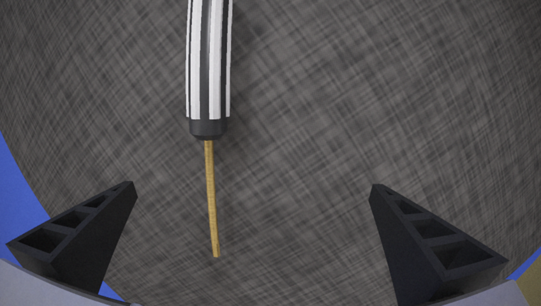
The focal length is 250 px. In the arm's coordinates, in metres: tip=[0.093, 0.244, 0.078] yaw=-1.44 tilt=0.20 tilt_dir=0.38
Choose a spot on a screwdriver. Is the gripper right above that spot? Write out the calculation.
Screwdriver: at (208, 86)
Going straight down, the gripper lands at: (256, 167)
Offset right in the image ≈ -0.017 m
Offset up in the image ≈ 0.041 m
Image right, in the arm's axes = (cos(yaw), sin(yaw)) = (cos(-1.44), sin(-1.44)) = (0.130, -0.991)
Image up, in the arm's axes = (-sin(yaw), cos(yaw)) = (0.991, 0.130)
Move = offset right × image right + offset up × image up = -0.017 × (0.130, -0.991) + 0.041 × (0.991, 0.130) = (0.038, 0.022) m
Goal = tip + move = (0.093, 0.244) + (0.038, 0.022) = (0.131, 0.266) m
Length of the move = √(0.038² + 0.022²) = 0.044 m
Lined up (within 0.02 m)? 0.044 ≥ 0.02, so no
